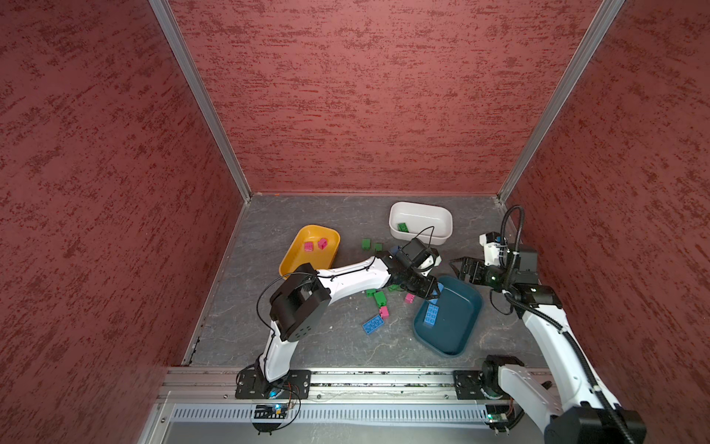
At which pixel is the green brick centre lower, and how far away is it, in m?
(381, 301), 0.888 m
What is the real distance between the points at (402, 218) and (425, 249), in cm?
47.6
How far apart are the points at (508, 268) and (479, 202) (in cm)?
65.5
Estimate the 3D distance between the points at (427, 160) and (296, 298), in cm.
83.9
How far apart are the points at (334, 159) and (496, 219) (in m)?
0.753
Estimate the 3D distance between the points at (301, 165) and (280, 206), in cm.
20.8
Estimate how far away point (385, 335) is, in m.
0.846
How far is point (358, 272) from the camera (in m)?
0.572
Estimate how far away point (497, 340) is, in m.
0.841
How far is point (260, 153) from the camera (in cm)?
111.6
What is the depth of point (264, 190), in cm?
128.4
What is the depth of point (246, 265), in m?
1.013
